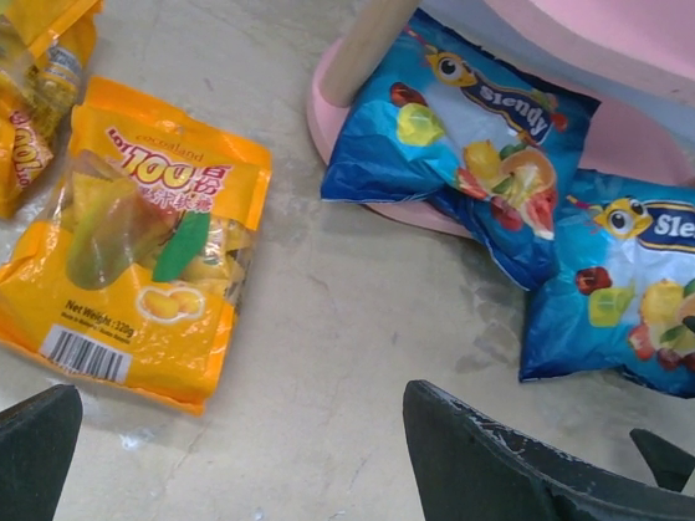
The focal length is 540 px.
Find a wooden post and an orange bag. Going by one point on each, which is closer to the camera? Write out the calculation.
Wooden post: pixel (348, 67), depth ≈ 36.8 cm
Orange bag: pixel (110, 301), depth ≈ 27.5 cm
Comparison: 27.5 < 36.8
Closer: orange bag
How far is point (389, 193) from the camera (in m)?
0.362
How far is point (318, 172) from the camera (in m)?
0.416
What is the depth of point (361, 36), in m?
0.346
